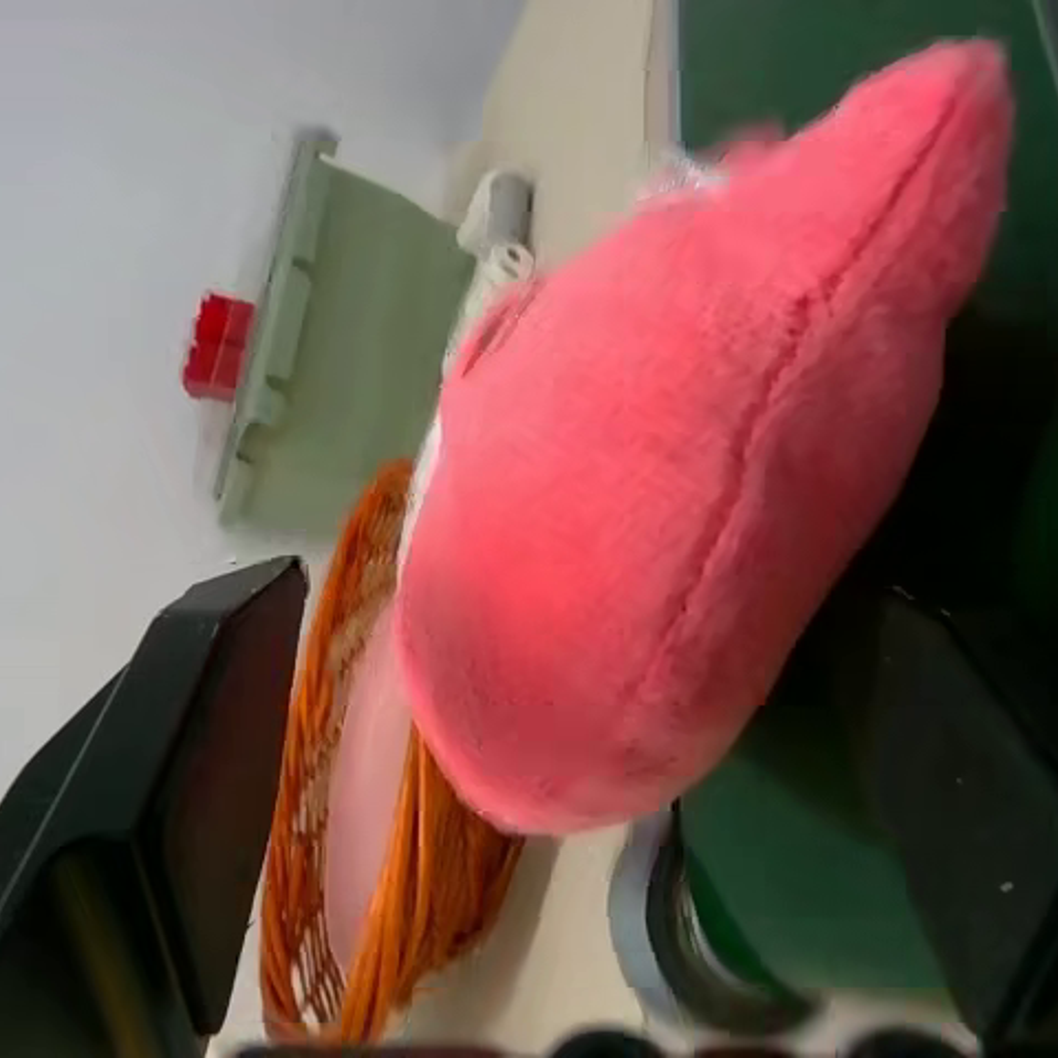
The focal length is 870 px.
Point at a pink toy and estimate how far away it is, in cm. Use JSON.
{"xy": [686, 419], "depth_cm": 7.9}
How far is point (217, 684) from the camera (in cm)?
7.4
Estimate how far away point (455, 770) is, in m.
0.105
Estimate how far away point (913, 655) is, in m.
0.081
